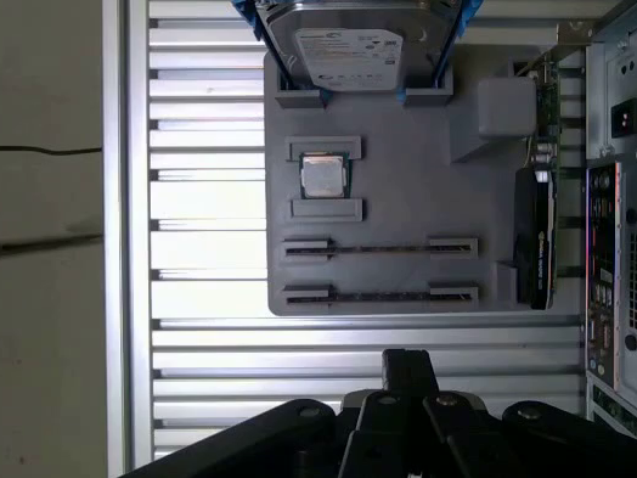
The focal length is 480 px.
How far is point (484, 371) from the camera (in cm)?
37.9
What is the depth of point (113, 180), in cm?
37.4
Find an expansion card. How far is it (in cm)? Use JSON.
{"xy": [537, 240], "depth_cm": 30.2}
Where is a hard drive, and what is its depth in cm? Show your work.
Pixel: (354, 35)
Opposite edges: (250, 24), (464, 25)
Span in the image = sqrt((464 - 250)**2 + (25 - 24)**2) = 214 px
Real span ~ 11.0 cm
Distance from the camera = focal length * real span / span in the image = 480 * 11.0 / 214 = 24.7 cm
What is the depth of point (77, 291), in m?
1.144
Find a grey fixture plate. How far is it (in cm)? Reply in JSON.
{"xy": [396, 180], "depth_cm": 37.0}
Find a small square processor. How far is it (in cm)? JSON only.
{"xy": [323, 175], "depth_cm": 36.2}
